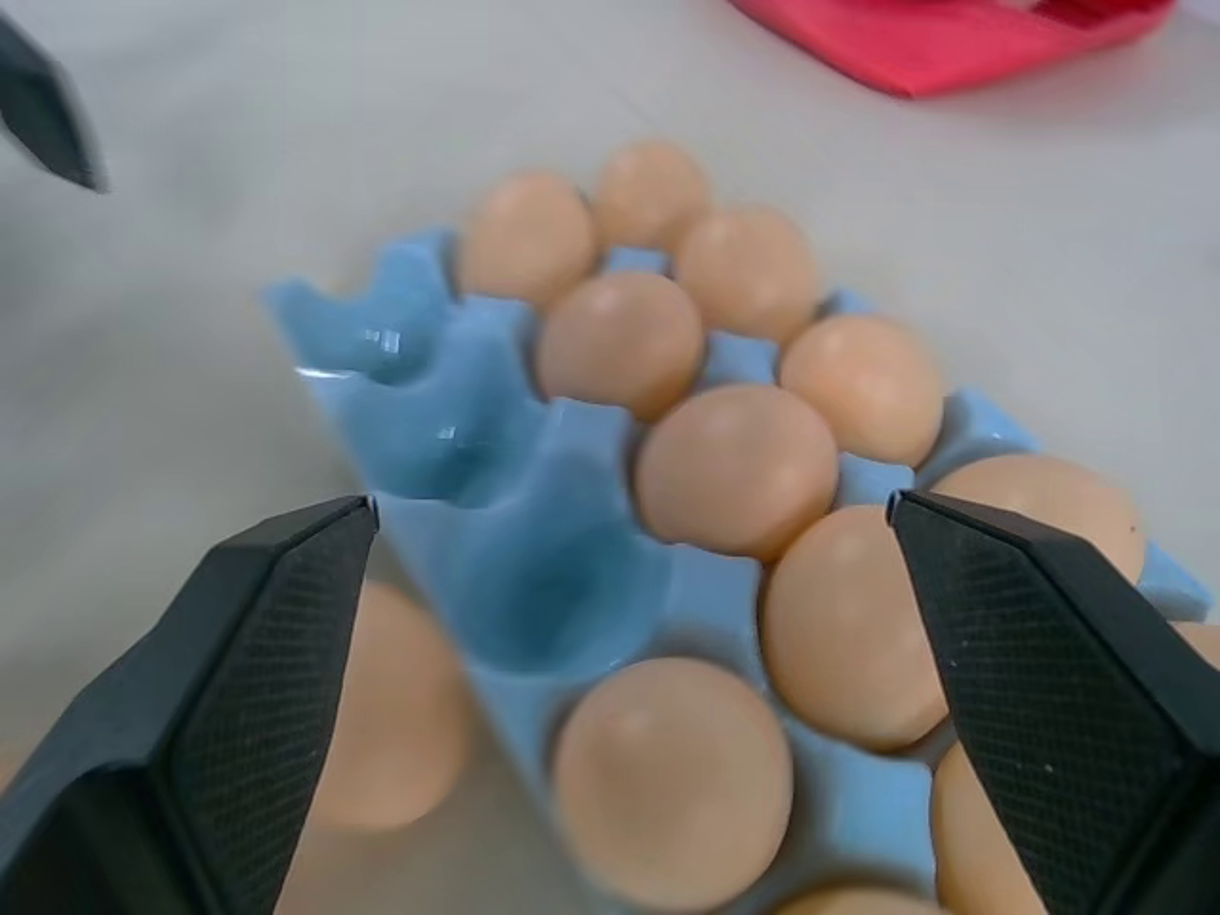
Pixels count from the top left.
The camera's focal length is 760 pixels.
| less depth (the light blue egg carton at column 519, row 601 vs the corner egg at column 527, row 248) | light blue egg carton |
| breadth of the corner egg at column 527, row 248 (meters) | 0.039 |
